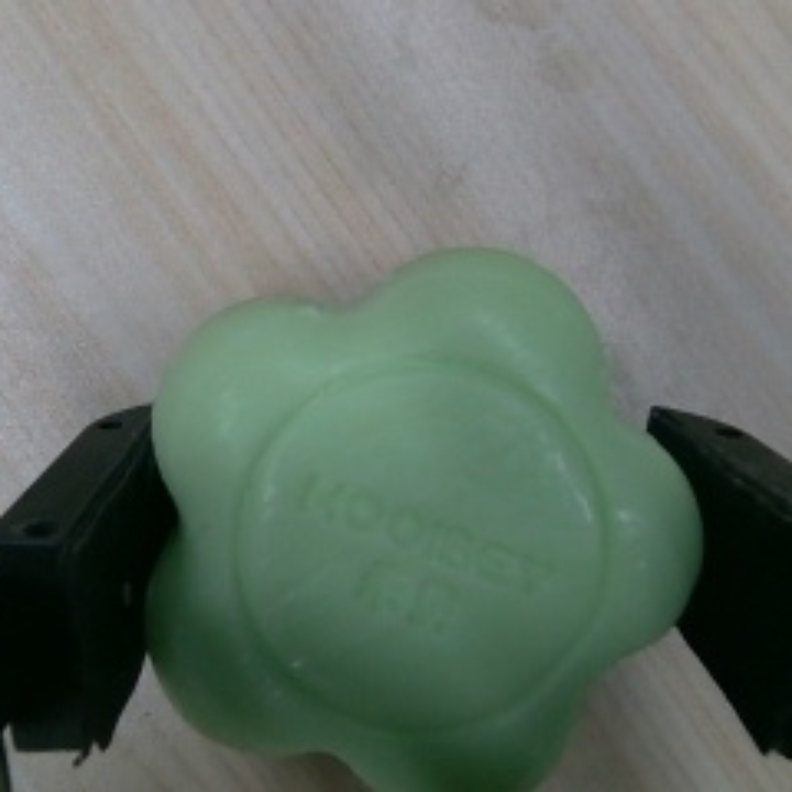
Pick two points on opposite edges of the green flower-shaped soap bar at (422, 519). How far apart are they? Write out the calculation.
True size ≈ 5.1 cm
Edges: (183, 519), (697, 519)
Size in the image = 697 - 183 = 514 px
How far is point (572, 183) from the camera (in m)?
0.109
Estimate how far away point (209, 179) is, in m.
0.107
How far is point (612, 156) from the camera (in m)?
0.109
